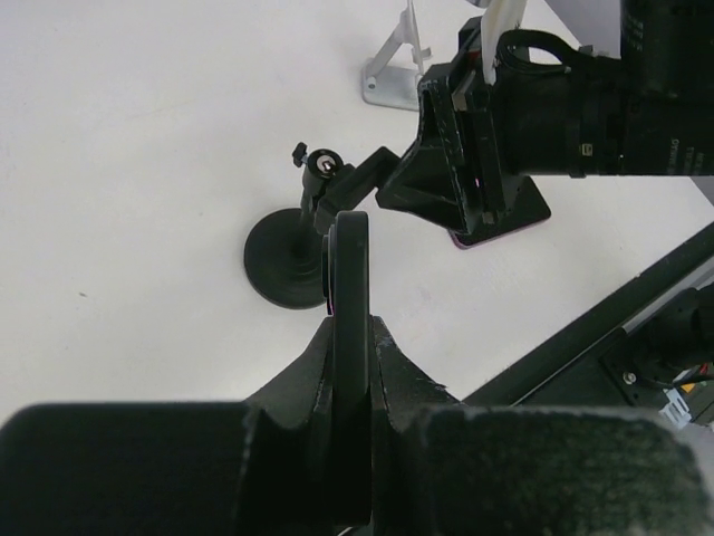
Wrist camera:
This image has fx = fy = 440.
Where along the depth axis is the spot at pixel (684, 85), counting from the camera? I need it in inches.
6.7
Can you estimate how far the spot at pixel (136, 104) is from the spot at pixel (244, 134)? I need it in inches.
4.8
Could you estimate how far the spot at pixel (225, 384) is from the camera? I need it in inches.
16.1
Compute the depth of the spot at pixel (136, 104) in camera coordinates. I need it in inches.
19.2
